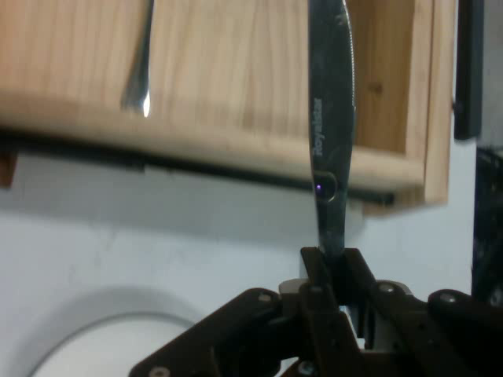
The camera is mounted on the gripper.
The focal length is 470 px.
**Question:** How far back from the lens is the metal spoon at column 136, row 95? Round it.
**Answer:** 40 cm

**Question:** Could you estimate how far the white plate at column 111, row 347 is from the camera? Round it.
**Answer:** 35 cm

